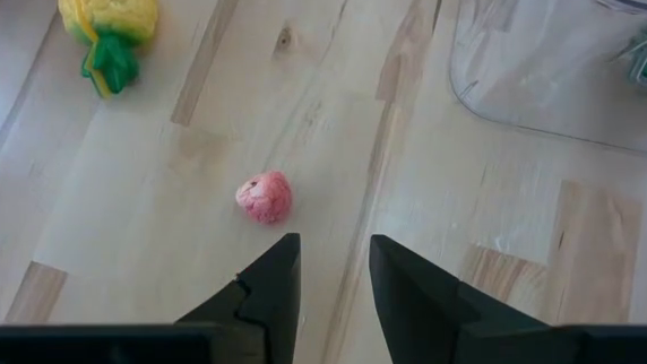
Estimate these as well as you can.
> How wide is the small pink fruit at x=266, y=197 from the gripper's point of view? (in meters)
0.026 m
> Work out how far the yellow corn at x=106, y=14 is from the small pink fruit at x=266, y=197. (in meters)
0.123 m
